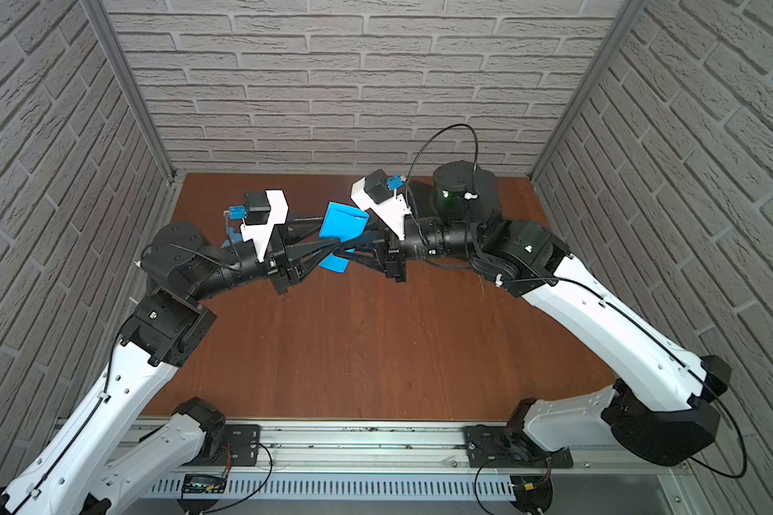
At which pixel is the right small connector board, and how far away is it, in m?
(532, 492), 0.710 m
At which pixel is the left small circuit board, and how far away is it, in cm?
(213, 483), 72.0 cm
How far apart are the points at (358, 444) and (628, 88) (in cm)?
98.3
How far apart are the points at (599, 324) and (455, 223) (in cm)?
18.3
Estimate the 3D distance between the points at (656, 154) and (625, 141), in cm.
9.8
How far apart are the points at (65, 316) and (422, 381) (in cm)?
76.8
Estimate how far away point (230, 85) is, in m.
1.028
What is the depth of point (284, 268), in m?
0.485
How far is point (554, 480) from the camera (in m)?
0.726
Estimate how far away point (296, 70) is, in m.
0.999
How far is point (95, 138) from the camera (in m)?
0.886
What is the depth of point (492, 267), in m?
0.441
